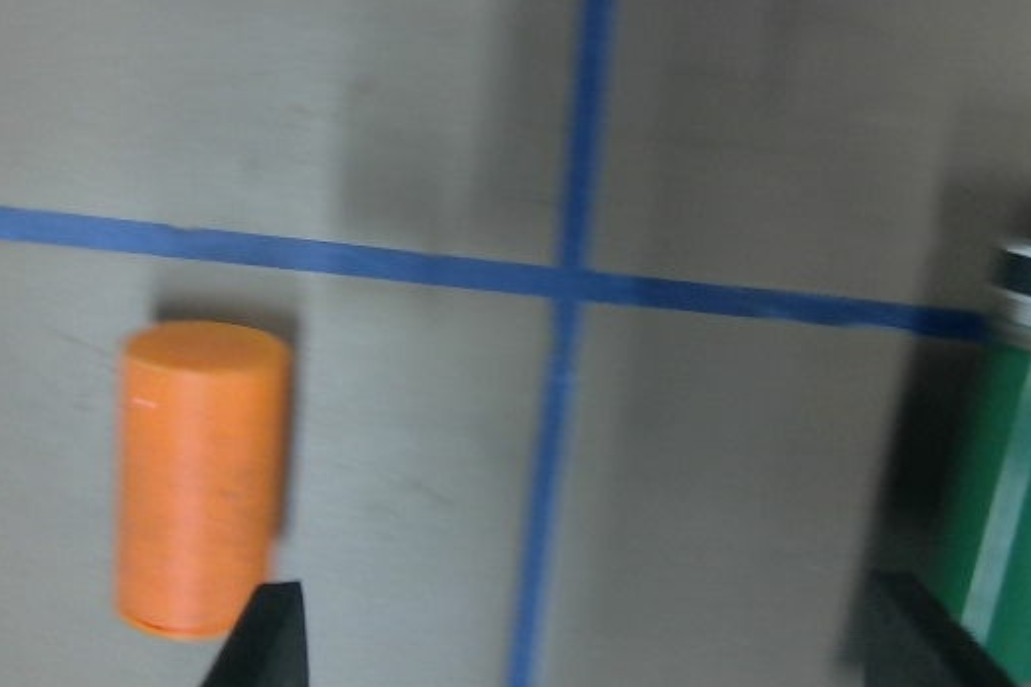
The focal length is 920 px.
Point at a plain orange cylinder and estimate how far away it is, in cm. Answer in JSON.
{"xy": [204, 383], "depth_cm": 24.8}
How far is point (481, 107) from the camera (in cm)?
27.9
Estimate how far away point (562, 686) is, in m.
0.33
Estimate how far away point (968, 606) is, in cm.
25.3
